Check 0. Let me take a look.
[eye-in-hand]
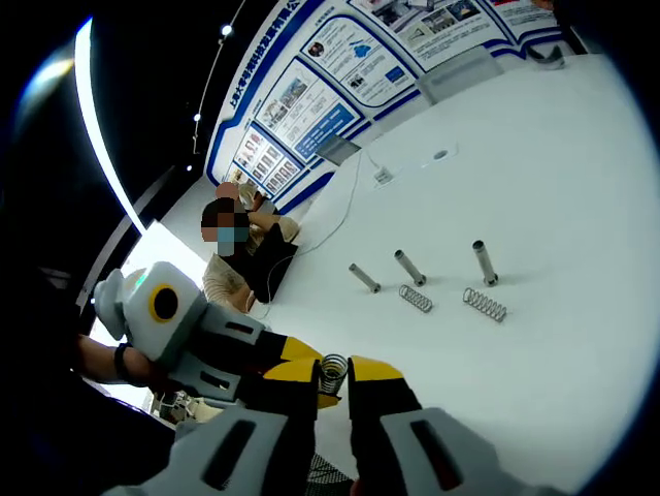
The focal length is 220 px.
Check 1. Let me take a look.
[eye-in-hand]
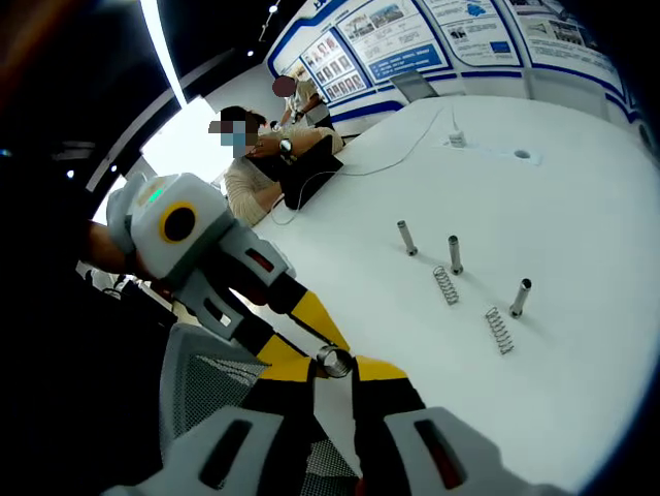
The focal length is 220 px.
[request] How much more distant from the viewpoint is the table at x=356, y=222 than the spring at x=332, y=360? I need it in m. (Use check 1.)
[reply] Approximately 0.30 metres
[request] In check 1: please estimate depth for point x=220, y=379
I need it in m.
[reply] Approximately 0.23 metres
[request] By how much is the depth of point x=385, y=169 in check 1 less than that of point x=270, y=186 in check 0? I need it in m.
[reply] 3.05 metres
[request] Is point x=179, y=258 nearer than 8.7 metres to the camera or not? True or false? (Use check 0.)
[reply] True
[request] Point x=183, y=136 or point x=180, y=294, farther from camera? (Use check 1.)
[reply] Point x=183, y=136
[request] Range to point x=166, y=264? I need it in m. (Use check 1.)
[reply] Approximately 0.11 metres
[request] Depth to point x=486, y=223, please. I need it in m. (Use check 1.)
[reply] Approximately 0.26 metres
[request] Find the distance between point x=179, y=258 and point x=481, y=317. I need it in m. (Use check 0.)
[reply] Approximately 4.73 metres
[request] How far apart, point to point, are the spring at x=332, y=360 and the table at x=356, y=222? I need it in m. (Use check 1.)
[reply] Approximately 0.33 metres
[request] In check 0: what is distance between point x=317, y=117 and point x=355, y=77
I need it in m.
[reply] Approximately 0.73 metres
